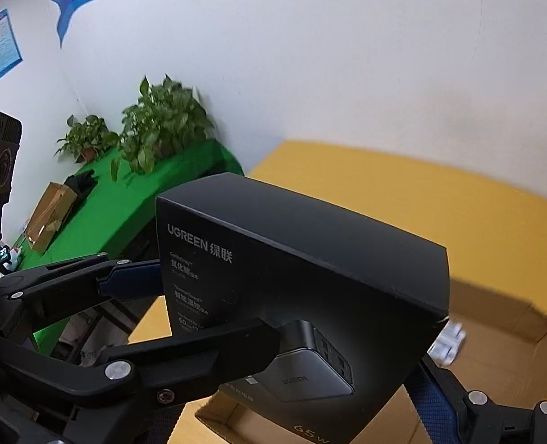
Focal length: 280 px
Find the distance between pixel (248, 259) and the camera. No need to be exact.
=> 3 inches
which one closer to camera, the green-covered table at (122, 217) or the cardboard box at (527, 348)?
=> the cardboard box
Range to pixel (510, 298)? No need to be exact.
=> 11 inches
Measure how far pixel (509, 198) and pixel (251, 145) are from each other. No need to be exact.
=> 35 inches
I'd like the distance from the camera to pixel (251, 145). No need to be exact.
=> 41 inches
Where along the depth axis is pixel (307, 170), counting from the camera? No need to be exact.
=> 31 inches
